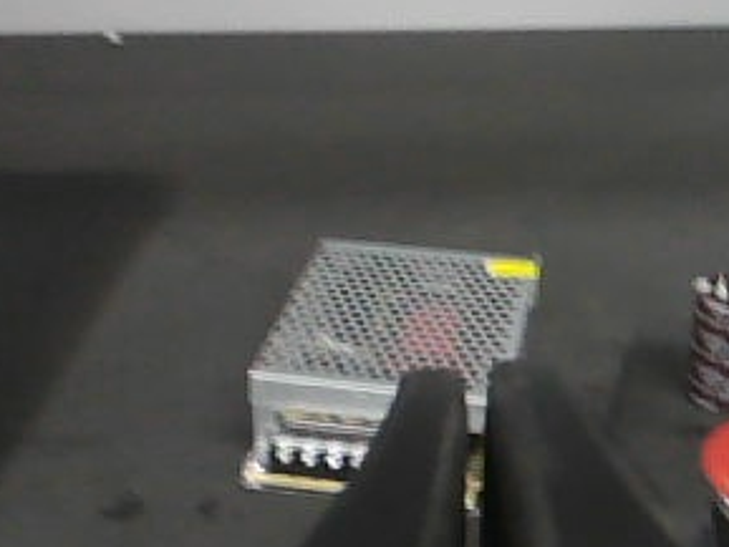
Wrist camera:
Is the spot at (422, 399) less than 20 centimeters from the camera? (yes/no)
yes

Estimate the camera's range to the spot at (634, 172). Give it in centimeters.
71.8 centimeters

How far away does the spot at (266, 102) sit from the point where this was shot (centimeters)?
82.4 centimeters

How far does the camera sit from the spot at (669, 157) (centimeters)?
73.4 centimeters

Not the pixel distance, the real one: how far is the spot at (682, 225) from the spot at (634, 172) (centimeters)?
6.8 centimeters

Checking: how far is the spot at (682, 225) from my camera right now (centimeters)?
66.0 centimeters

